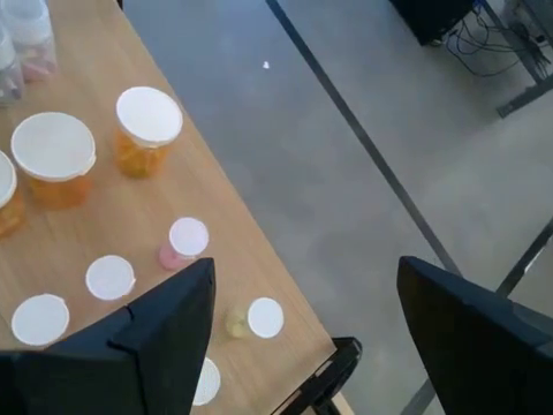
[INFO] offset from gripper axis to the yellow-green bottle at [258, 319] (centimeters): left 2.3, down 10.1
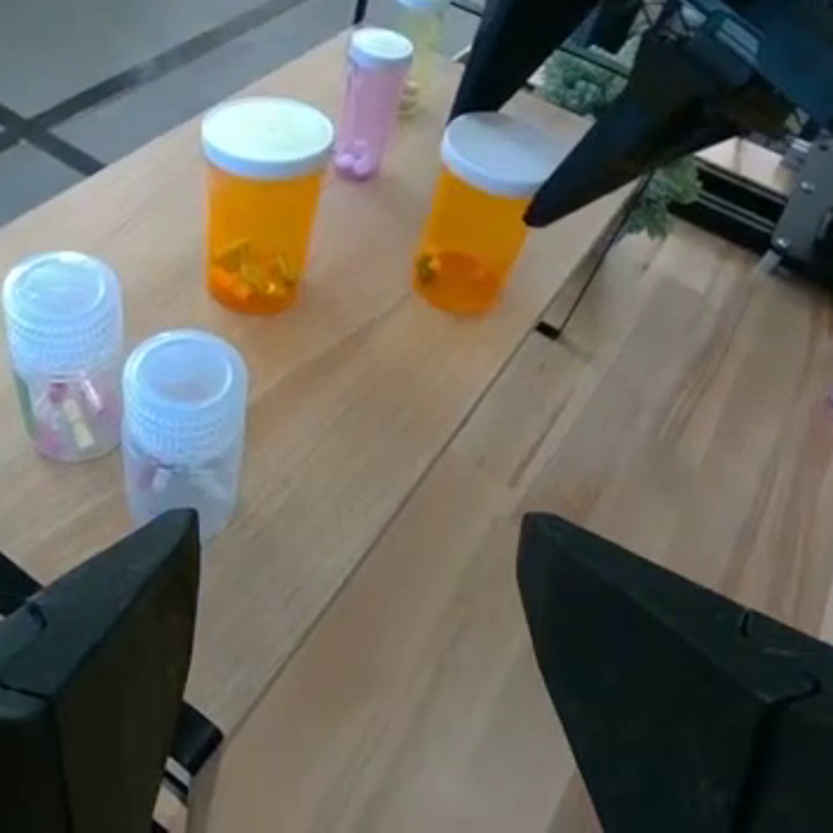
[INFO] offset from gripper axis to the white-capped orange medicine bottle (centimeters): right 5.2, up 3.1
